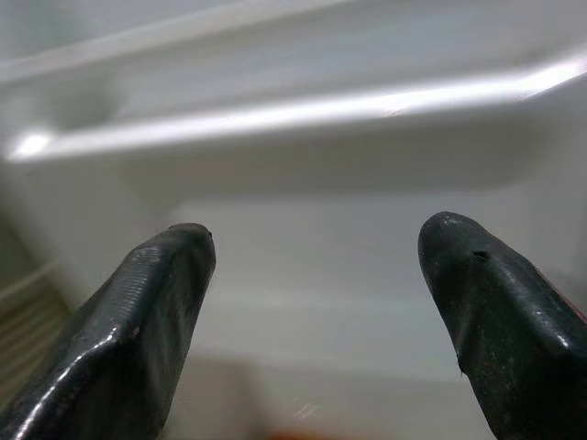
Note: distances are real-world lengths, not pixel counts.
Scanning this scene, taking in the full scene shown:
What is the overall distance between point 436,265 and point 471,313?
0.017 metres

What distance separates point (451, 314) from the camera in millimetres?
84

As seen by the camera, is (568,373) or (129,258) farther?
(129,258)

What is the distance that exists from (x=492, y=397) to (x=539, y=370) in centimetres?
1.4

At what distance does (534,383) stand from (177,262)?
66 mm

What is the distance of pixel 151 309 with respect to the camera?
63 mm

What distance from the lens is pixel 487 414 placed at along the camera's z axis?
0.071 meters

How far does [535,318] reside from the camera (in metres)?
0.060

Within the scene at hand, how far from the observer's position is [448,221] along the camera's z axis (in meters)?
0.092

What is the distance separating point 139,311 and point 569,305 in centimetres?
7.0

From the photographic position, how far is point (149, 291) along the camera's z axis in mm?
65

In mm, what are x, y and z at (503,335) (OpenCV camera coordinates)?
(37, 21, 66)

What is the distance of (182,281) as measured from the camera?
7.6cm

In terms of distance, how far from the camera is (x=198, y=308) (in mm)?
94

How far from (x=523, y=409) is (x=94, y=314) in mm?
73

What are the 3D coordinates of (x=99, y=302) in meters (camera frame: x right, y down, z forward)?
(-0.034, 0.014, 0.064)

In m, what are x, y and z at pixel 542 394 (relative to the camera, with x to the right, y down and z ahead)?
(0.039, 0.028, 0.059)

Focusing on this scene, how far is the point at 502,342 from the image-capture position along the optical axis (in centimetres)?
6.7
